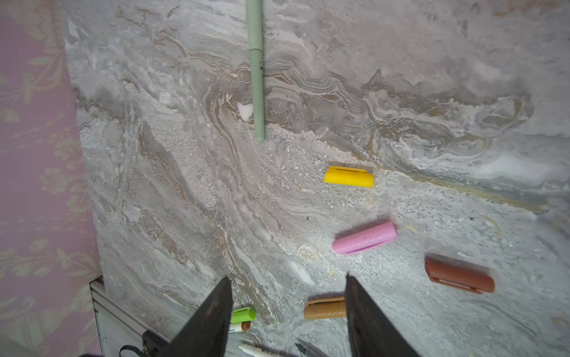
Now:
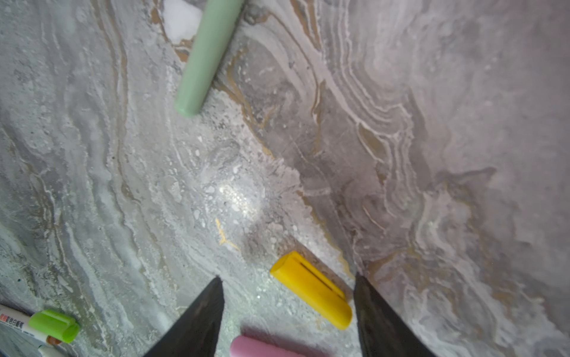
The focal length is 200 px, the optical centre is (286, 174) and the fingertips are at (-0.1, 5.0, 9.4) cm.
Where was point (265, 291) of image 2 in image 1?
[332, 202]
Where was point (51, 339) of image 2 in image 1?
[244, 324]
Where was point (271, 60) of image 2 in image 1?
[280, 100]
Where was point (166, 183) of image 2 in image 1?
[265, 179]
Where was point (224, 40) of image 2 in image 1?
[262, 105]
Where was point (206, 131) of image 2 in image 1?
[270, 143]
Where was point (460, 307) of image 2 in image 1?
[423, 133]
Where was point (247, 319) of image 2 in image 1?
[334, 228]
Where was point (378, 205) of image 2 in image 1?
[350, 118]
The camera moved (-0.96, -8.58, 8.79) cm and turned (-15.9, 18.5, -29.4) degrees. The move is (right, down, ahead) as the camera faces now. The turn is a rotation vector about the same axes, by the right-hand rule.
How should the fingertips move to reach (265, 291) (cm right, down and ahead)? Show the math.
In image 1: (332, 202)
Lens distortion: small
Without the rotation = (332, 202) rotated by (15.9, -18.5, 29.4) degrees = (264, 150)
Shift in y = 150 - 291 = -141 px
Pixels from centre = 150 - 174 = -24 px
Depth = (focal length · move down - pixels from centre · move ahead) / shift = (200 · (-8.58) - (-24) · 8.79) / (-141) = (-1716 - (-210.96)) / (-141) = -1505.04 / (-141) = 10.7 cm
Right of the camera ≈ -1.1 cm
Down from the camera ≈ 5.9 cm
From the fingertips = (right, down, depth) - fingertips = (-1.1, 5.9, 10.7) - (-0.1, 5.0, 9.4) = (-1.0, 0.9, 1.3) cm
Between the fingers? maybe
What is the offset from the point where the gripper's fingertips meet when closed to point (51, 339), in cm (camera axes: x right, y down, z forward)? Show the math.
In image 1: (244, 324)
Lens distortion: small
Without the rotation = (244, 324) rotated by (15.9, -18.5, 29.4) degrees = (122, 215)
Shift in y = 215 - 339 = -124 px
Pixels from centre = 215 - 174 = 41 px
Depth = (focal length · move down - pixels from centre · move ahead) / shift = (200 · (-8.58) - 41 · 8.79) / (-124) = (-1716 - 360.39) / (-124) = -2076.39 / (-124) = 16.7 cm
Right of the camera ≈ -19.7 cm
Down from the camera ≈ 12.9 cm
From the fingertips = (right, down, depth) - fingertips = (-19.7, 12.9, 16.7) - (-0.1, 5.0, 9.4) = (-19.6, 7.9, 7.3) cm
Between the fingers? no
